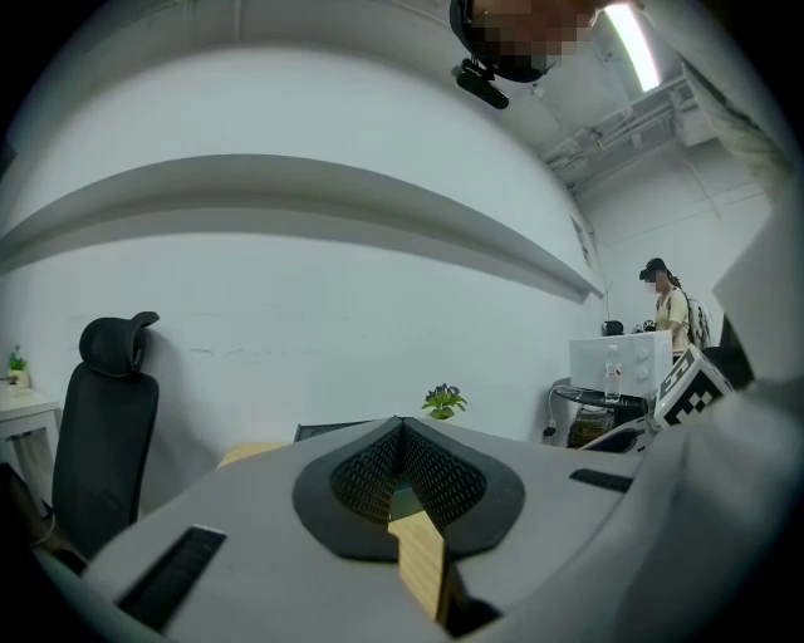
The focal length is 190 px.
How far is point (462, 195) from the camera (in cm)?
61.1
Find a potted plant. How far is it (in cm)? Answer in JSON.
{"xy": [445, 398], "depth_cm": 48.0}
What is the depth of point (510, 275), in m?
0.933
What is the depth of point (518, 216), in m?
0.786
